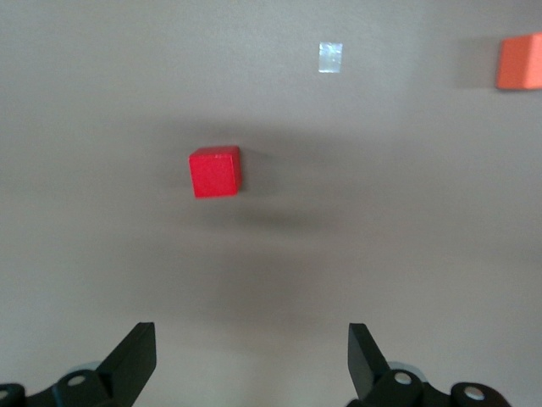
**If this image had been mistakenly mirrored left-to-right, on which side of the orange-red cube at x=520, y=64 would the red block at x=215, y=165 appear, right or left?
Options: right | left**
right

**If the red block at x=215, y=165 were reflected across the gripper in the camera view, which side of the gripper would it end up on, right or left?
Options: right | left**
right

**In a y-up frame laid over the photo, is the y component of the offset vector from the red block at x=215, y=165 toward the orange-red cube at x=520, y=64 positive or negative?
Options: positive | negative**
positive

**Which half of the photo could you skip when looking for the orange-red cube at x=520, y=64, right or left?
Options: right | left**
left

